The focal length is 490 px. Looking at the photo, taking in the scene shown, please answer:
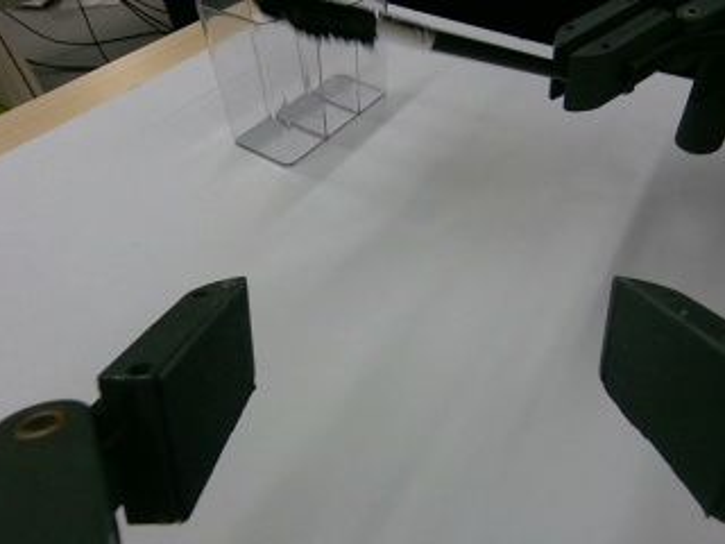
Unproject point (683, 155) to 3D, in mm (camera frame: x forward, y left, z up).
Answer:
(356, -242, 88)

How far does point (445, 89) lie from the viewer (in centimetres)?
42.0

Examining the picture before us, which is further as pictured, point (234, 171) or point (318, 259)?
point (234, 171)

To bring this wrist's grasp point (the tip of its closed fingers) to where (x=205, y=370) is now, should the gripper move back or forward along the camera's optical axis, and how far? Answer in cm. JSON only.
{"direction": "back", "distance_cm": 3.5}

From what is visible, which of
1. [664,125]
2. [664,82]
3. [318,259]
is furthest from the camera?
[664,82]

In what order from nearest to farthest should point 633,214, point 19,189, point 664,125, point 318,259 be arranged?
point 318,259, point 633,214, point 19,189, point 664,125

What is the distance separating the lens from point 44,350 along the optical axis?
0.26 meters

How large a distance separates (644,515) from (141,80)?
1.671 feet

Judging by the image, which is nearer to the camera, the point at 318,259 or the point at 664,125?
the point at 318,259

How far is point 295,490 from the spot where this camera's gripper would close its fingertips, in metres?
0.14

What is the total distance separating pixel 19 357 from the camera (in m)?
0.26

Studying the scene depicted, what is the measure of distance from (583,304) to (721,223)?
13.0cm

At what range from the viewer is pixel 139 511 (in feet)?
0.23

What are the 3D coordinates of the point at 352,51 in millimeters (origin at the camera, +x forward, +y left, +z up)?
(347, 7, 157)

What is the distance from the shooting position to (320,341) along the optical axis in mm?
256

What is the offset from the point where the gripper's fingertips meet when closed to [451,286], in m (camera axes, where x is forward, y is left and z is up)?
(0.166, -0.035, -0.002)

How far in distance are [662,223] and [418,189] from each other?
161mm

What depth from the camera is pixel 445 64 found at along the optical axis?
17.59 inches

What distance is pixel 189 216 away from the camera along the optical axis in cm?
32.1

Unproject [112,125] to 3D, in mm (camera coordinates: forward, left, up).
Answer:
(392, 195, 115)

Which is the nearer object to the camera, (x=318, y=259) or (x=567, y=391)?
(x=567, y=391)

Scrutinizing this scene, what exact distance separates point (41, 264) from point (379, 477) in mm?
234

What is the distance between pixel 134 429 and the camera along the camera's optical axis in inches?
2.60

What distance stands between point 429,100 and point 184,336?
1.233ft

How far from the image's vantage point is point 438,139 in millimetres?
372

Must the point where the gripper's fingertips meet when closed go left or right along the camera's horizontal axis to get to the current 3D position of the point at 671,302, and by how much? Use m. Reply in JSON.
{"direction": "right", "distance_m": 0.036}

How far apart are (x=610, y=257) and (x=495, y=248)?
0.231ft
